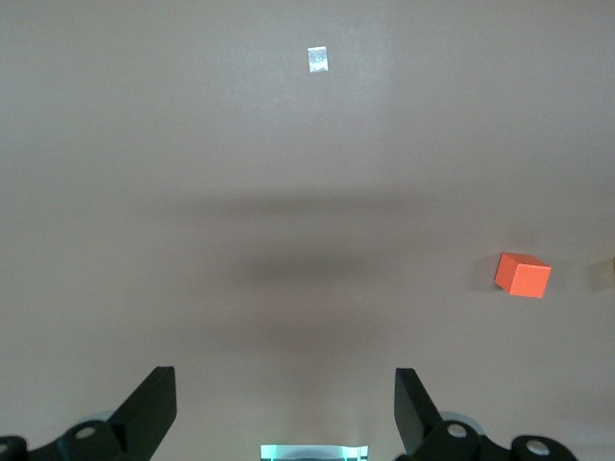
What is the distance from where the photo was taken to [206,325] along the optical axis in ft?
1.975

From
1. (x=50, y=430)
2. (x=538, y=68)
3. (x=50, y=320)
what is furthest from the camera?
(x=50, y=430)

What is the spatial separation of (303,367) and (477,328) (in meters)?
0.293

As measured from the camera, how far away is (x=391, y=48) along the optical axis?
1.592 feet

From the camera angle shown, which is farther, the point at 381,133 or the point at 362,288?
the point at 362,288

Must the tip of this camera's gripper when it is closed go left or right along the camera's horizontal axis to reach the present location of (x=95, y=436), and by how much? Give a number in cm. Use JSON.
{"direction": "left", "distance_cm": 4.9}

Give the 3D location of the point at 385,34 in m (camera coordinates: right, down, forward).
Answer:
(0.098, -0.260, 0.480)

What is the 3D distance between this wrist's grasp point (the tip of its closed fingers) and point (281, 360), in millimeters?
482

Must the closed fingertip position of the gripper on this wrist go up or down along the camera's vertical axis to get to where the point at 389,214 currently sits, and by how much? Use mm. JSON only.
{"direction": "up", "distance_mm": 92}

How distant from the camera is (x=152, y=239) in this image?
56.0 cm

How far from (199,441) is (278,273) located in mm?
363

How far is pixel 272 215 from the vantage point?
1.803ft

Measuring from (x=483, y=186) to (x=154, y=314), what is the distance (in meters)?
0.543

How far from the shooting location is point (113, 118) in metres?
0.510

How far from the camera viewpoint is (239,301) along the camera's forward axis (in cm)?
59.0

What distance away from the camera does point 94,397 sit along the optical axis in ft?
2.107

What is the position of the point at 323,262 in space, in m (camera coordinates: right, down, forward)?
(0.019, 0.043, 0.571)

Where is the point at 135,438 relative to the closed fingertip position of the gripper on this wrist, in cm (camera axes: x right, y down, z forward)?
(-4.5, 0.2, -4.8)

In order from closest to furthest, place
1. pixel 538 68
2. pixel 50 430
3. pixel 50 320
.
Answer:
pixel 538 68 < pixel 50 320 < pixel 50 430

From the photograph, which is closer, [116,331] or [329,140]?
[329,140]

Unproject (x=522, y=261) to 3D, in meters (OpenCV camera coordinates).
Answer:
(0.306, 0.039, 0.535)

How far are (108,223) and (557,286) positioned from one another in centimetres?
70.1

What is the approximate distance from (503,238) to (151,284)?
0.546m

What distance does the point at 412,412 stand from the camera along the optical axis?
0.403 feet

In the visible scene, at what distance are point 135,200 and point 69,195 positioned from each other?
0.097 m

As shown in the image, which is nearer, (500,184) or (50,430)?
(500,184)

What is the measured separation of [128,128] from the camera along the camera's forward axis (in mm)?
513
